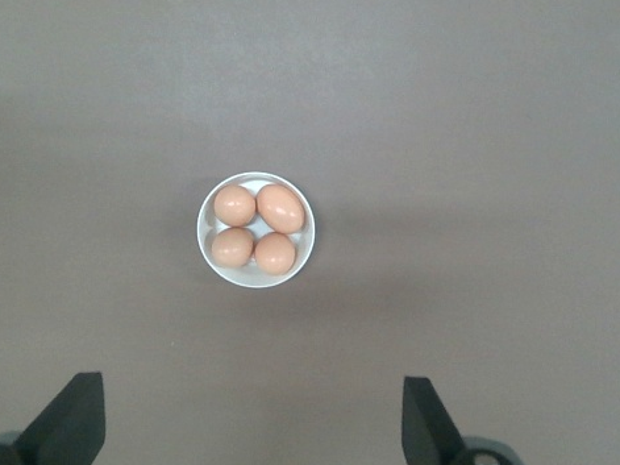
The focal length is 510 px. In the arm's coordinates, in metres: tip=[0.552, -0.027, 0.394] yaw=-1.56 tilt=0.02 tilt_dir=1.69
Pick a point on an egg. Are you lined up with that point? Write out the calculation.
Egg: pixel (278, 204)
Where the gripper would land: (284, 221)
Error right in the picture ≈ -0.007 m
Error up in the picture ≈ 0.017 m
Picture right, in the arm's axes = (cos(yaw), sin(yaw)) = (cos(-1.56), sin(-1.56)) = (0.011, -1.000)
Picture up, in the arm's axes = (-sin(yaw), cos(yaw)) = (1.000, 0.011)
Move = error right * picture right + error up * picture up = -0.007 * (0.011, -1.000) + 0.017 * (1.000, 0.011) = (0.017, 0.007) m
New position = tip + move = (0.552, -0.027) + (0.017, 0.007) = (0.569, -0.020) m
Length of the move = sqrt(0.017^2 + 0.007^2) = 0.018 m
Lined up (within 0.02 m)? 0.018 < 0.02, so yes
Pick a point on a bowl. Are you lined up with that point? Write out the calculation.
Bowl: pixel (249, 274)
Where the gripper would land: (284, 221)
Error right in the picture ≈ -0.039 m
Error up in the picture ≈ -0.057 m
Picture right, in the arm's axes = (cos(yaw), sin(yaw)) = (cos(-1.56), sin(-1.56)) = (0.011, -1.000)
Picture up, in the arm's axes = (-sin(yaw), cos(yaw)) = (1.000, 0.011)
Move = error right * picture right + error up * picture up = -0.039 * (0.011, -1.000) + (-0.057) * (1.000, 0.011) = (-0.057, 0.038) m
New position = tip + move = (0.552, -0.027) + (-0.057, 0.038) = (0.495, 0.011) m
Length of the move = sqrt((-0.057)^2 + 0.038^2) = 0.069 m
Lined up (within 0.02 m)? 0.069 >= 0.02, so no
